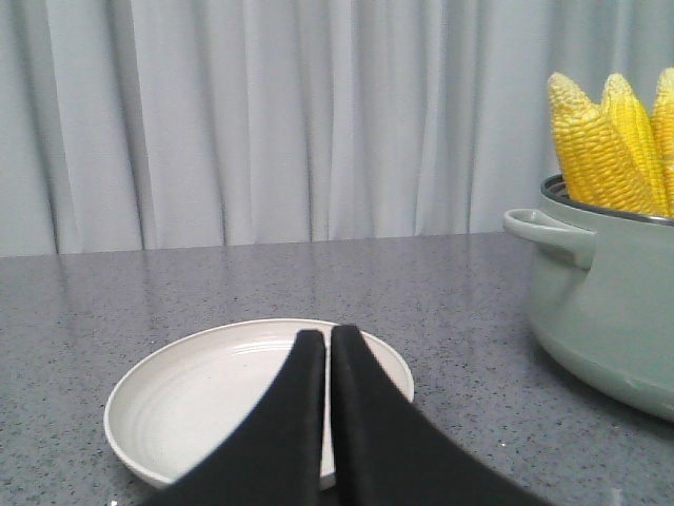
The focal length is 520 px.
Relative to the camera, the white plate sits at a depth of 36.7 cm.
Lining my fingers up with the white plate takes a sideways move of 9.3 cm left.
From the wrist cam's viewpoint, getting the tool on the white plate means going down.
